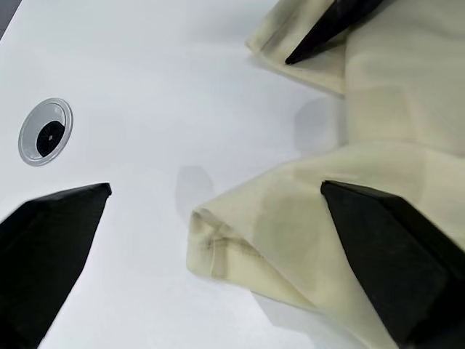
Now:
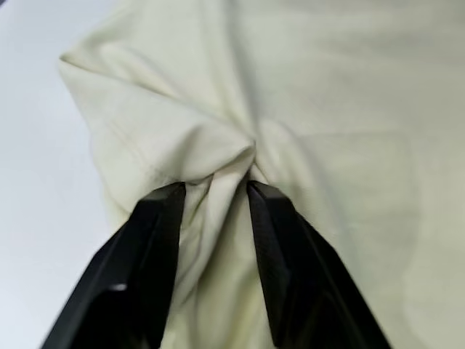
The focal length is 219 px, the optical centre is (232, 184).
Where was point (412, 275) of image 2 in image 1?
out of view
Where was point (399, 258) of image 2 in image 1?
out of view
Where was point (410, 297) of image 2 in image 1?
out of view
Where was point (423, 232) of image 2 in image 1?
out of view
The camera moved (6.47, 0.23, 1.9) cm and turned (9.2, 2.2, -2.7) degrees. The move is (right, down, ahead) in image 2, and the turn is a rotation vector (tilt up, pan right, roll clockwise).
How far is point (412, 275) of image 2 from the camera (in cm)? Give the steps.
In image 1: out of view, so can't triangulate
Depth ≈ 9.0 cm
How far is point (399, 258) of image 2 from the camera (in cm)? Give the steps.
In image 1: out of view, so can't triangulate
Depth ≈ 9.2 cm
